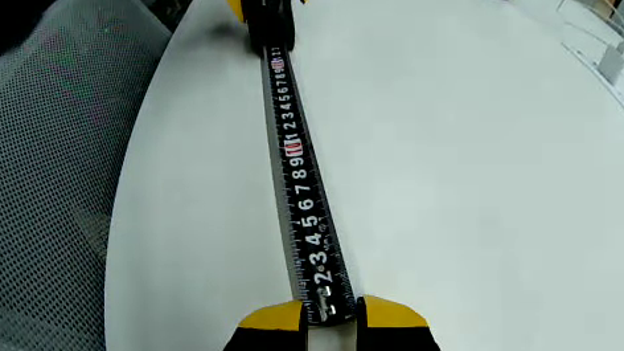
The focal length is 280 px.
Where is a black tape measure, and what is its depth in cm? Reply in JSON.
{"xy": [313, 254], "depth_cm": 13.0}
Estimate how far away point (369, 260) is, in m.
0.140
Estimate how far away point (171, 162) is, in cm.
18.2
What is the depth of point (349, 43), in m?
0.268
